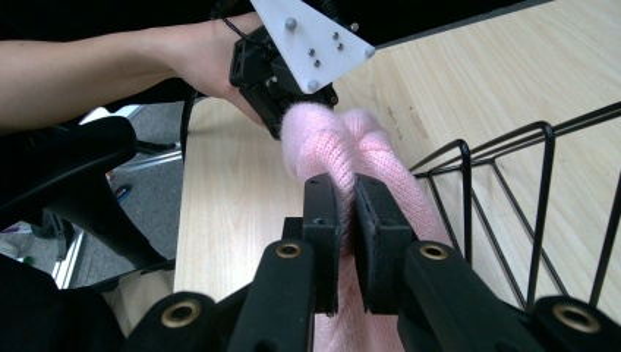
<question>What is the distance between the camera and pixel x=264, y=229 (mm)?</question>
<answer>325 mm</answer>
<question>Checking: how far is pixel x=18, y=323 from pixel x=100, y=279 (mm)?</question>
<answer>1023 mm</answer>
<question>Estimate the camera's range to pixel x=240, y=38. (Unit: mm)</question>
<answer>227 mm</answer>
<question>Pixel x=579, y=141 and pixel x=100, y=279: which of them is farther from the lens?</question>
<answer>Pixel x=100, y=279</answer>
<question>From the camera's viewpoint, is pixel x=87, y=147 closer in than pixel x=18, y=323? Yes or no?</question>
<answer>No</answer>
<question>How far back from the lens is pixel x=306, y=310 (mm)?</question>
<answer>55 mm</answer>
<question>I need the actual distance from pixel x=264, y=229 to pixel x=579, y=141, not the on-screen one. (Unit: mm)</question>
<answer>318 mm</answer>
